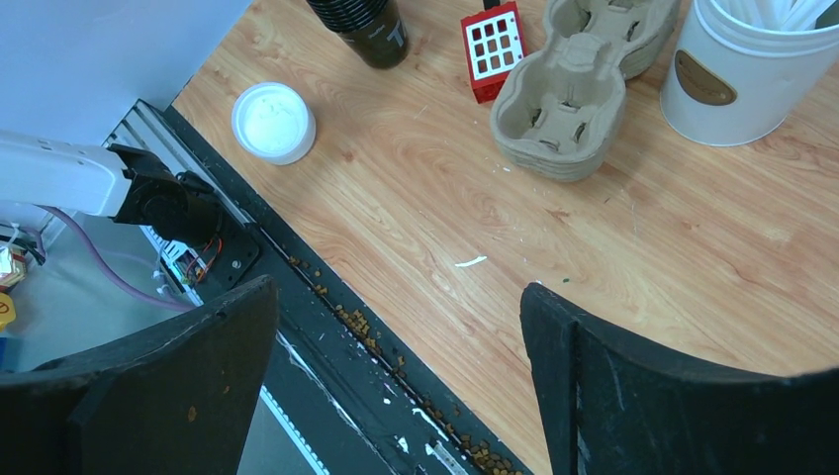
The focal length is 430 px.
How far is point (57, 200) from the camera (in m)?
0.396
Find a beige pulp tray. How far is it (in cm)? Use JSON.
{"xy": [557, 108], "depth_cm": 41.1}
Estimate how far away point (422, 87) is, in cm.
51.9
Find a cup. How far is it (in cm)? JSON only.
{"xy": [747, 69], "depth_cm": 28.9}
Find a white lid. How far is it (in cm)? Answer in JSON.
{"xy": [272, 118], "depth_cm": 52.6}
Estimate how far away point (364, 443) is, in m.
0.433
